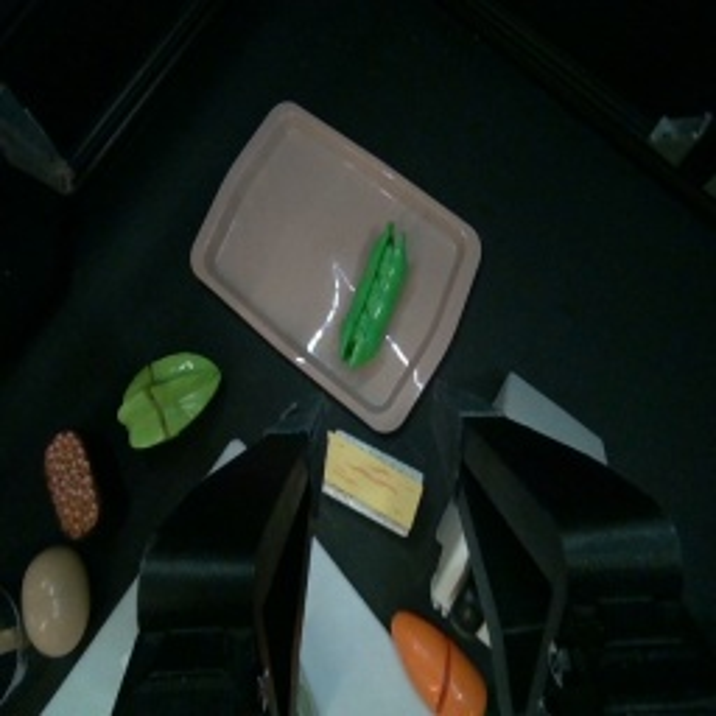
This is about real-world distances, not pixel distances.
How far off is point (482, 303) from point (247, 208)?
8.67 inches

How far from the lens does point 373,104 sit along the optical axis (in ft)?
1.36

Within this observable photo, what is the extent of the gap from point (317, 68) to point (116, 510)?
1.159ft

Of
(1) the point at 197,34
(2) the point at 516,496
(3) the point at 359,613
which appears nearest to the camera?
(2) the point at 516,496

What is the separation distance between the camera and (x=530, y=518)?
83 mm

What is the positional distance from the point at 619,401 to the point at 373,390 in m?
0.19

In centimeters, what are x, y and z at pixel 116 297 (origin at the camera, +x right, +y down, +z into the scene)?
(-22.3, -4.0, 39.9)

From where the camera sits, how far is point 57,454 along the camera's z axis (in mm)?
344

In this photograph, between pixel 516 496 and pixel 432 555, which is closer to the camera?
pixel 516 496

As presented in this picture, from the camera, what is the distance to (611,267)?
355mm

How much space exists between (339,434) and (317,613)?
99 mm

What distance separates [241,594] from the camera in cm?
7.0

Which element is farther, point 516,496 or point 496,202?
point 496,202

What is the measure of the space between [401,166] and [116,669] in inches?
15.14

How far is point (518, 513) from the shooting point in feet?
0.29

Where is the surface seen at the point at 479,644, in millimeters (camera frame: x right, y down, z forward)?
(83, 152, 305)

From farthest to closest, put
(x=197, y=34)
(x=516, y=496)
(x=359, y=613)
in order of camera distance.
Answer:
(x=197, y=34)
(x=359, y=613)
(x=516, y=496)

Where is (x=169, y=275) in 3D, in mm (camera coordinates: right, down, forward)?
(-174, -55, 398)

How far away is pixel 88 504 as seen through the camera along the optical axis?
0.33m

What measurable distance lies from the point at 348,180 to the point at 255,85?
0.426ft

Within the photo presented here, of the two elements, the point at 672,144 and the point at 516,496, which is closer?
the point at 516,496

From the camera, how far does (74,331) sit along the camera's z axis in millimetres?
396

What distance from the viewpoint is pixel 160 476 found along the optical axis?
35.8cm
